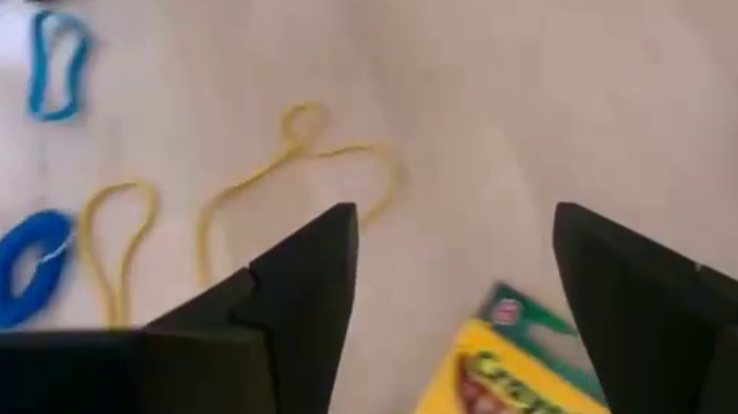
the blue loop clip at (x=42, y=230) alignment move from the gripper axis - left: 0.202 meters, down: 0.077 meters
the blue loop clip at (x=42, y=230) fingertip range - 0.250 meters
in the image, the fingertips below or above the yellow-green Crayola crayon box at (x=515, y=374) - above
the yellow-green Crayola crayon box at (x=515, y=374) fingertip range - 0.106 meters
